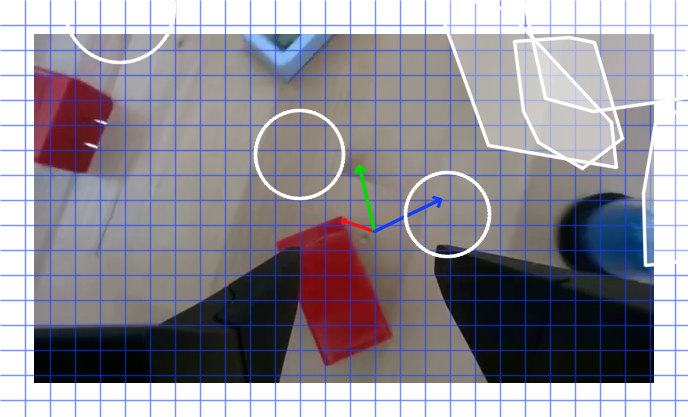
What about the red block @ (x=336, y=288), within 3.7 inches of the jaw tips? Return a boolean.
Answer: True
